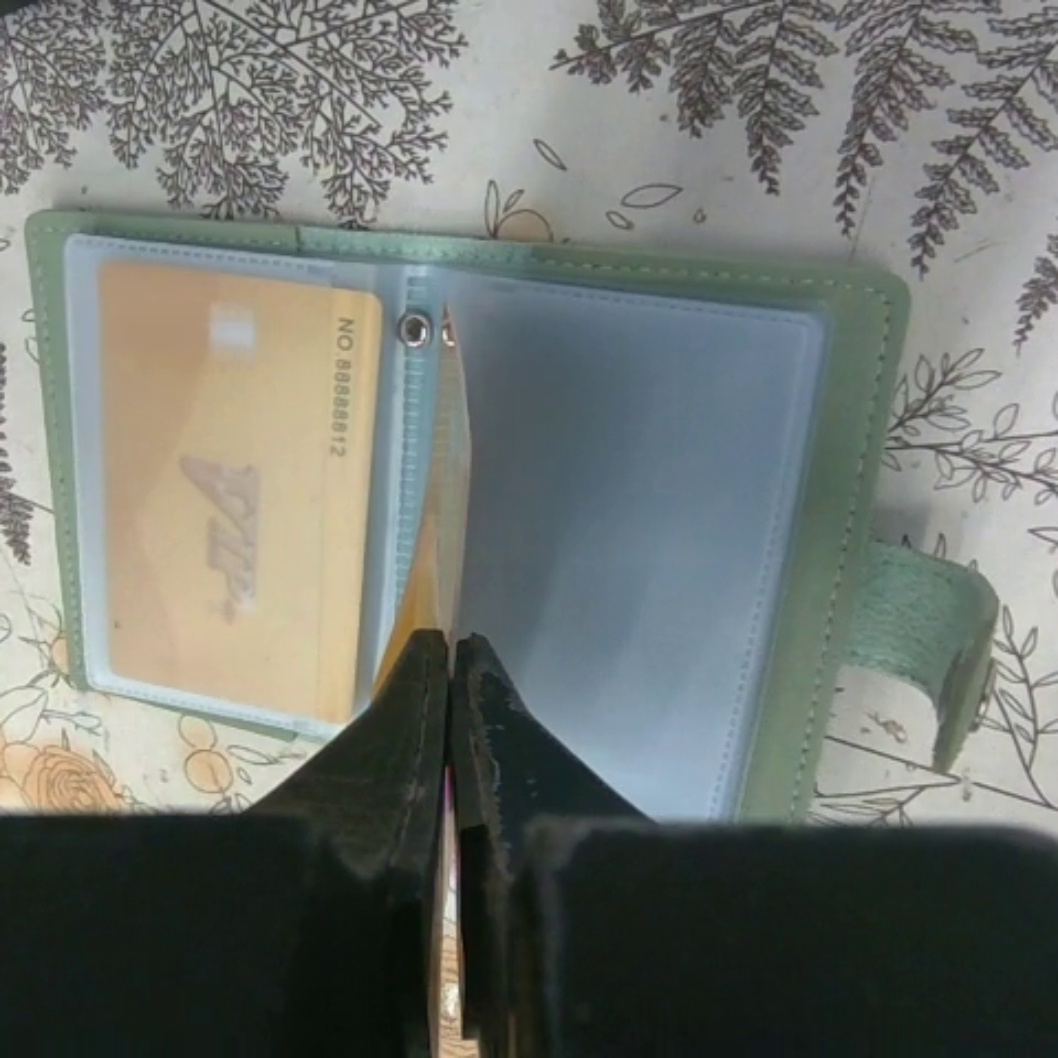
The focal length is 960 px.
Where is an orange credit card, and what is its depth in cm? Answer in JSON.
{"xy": [239, 358], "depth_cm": 18.0}
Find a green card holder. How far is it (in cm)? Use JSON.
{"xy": [880, 607], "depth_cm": 15.8}
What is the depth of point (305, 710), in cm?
20.1
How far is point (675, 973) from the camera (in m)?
0.030
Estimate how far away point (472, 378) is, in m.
0.169
